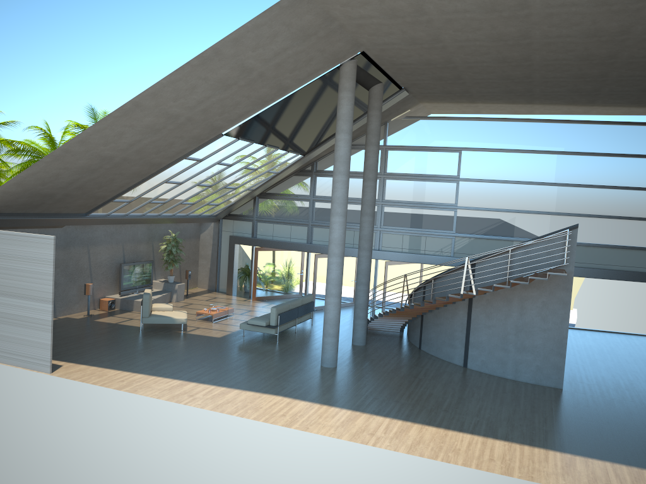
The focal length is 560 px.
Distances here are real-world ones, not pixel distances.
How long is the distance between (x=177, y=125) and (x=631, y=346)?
1455cm

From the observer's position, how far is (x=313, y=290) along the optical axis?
63.1 ft

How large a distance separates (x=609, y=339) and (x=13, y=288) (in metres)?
16.8

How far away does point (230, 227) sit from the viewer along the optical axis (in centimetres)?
2159

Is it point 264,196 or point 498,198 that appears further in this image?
point 264,196

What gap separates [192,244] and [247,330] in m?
7.22

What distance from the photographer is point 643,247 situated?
16767 mm

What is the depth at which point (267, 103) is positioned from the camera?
504 inches

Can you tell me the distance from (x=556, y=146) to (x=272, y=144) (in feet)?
28.5

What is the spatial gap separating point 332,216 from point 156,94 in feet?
14.9

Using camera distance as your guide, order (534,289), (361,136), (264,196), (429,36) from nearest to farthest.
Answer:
(429,36), (534,289), (361,136), (264,196)

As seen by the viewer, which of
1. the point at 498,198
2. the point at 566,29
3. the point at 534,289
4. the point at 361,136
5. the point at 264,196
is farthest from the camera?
the point at 264,196

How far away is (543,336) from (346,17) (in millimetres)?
7921

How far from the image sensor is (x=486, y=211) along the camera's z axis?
17.7m

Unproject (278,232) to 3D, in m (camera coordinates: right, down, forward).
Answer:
(-1.62, -0.36, 20.40)

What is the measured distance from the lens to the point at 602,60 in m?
11.8

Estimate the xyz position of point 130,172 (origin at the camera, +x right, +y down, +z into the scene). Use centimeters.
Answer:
(-467, -167, 1354)

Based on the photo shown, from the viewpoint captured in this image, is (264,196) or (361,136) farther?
(264,196)

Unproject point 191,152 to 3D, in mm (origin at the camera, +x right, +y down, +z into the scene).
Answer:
(-3239, -2198, 13775)

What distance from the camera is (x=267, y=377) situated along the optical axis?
1178 centimetres

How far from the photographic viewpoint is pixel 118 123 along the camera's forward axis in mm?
10827

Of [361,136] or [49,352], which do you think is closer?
[49,352]

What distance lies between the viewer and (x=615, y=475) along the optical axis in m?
8.27
